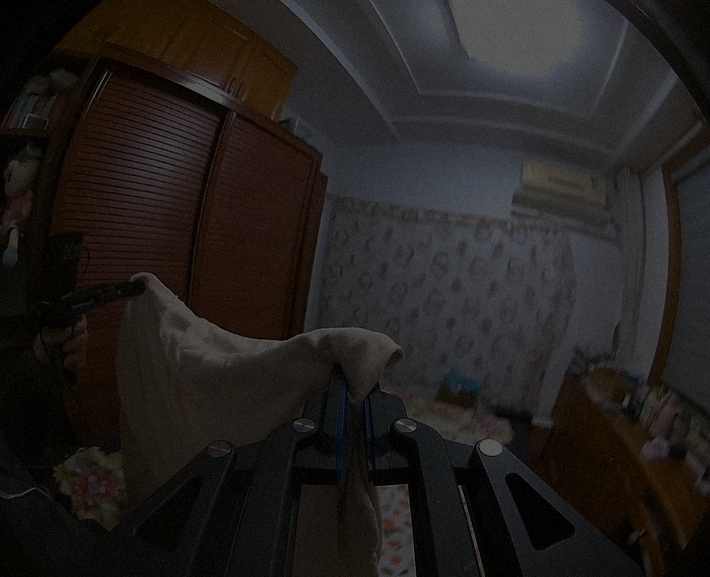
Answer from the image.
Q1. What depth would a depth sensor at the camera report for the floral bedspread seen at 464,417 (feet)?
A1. Roughly 4.6 ft.

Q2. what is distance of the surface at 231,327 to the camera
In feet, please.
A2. Roughly 4.1 ft.

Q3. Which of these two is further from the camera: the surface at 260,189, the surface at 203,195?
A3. The surface at 260,189.

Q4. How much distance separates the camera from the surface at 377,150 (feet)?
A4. Roughly 7.5 ft.

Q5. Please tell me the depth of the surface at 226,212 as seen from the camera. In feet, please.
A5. Roughly 3.5 ft.

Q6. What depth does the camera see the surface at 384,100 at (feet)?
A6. Roughly 5.5 ft.

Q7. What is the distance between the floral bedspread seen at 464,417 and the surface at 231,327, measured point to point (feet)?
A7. Roughly 4.4 ft.

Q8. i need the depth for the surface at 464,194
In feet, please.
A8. Roughly 6.7 ft.

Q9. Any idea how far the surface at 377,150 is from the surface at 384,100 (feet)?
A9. Roughly 2.0 ft.

